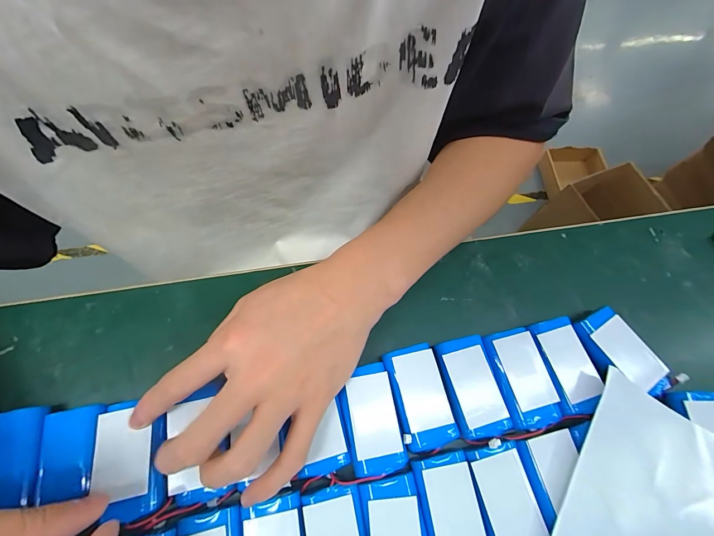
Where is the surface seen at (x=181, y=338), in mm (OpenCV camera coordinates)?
(-135, 54, 260)

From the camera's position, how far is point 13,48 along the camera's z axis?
0.544 ft

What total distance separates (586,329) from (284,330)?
228mm

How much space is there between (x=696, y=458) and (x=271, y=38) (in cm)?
37.2

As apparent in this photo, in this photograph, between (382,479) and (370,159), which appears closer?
(382,479)

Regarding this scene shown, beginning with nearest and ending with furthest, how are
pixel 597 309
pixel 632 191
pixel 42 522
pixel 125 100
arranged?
pixel 42 522
pixel 125 100
pixel 597 309
pixel 632 191

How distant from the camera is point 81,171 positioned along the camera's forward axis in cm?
23.5

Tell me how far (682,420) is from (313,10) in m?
0.353

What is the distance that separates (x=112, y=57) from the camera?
0.565 ft

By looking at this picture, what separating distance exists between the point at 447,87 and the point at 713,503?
32.3cm

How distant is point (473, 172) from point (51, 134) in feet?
0.962

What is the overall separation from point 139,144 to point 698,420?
0.430 m

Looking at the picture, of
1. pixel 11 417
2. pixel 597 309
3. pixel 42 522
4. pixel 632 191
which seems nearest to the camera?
pixel 42 522

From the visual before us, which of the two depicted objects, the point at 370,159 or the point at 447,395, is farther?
the point at 370,159

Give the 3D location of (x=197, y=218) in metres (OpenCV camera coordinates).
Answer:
(-0.146, -0.046, 0.310)

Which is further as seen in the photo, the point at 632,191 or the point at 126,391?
the point at 632,191

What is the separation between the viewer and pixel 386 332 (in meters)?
0.279

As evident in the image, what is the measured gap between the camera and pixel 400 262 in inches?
9.48

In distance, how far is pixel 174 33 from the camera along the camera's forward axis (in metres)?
0.168

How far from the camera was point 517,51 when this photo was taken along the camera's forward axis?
0.241 metres

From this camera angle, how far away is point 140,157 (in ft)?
0.783

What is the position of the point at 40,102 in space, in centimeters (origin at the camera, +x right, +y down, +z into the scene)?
(-18.0, -9.4, 19.3)

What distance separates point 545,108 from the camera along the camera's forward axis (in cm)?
26.6
